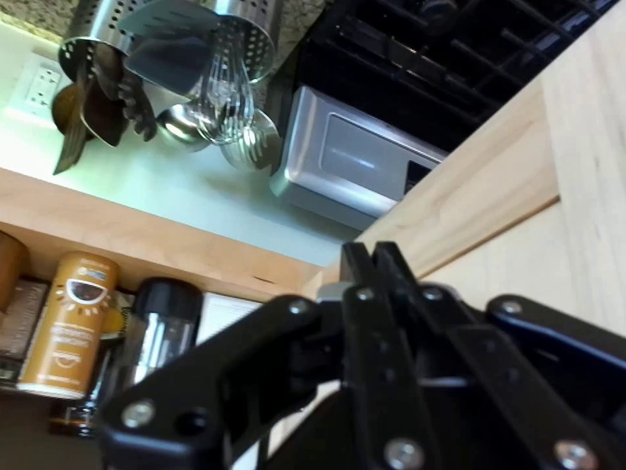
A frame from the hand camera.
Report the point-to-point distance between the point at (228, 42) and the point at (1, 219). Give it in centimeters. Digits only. 37.9
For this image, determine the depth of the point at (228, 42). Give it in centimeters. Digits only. 60.9
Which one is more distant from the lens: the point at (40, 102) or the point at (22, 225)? point at (40, 102)
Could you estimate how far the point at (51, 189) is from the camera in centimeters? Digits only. 36.1
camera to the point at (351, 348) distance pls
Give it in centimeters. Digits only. 9.8
